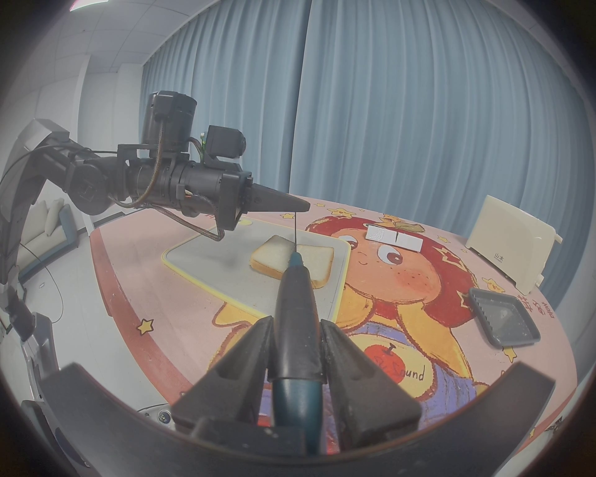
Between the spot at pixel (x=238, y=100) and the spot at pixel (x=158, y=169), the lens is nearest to the spot at pixel (x=158, y=169).
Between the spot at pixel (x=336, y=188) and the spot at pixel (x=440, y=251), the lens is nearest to the spot at pixel (x=440, y=251).
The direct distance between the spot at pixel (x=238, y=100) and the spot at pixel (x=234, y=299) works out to 1492 mm.
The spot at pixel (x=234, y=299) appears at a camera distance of 153 mm.
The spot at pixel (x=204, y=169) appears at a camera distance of 140 mm.
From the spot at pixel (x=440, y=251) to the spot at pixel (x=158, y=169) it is 496 mm.
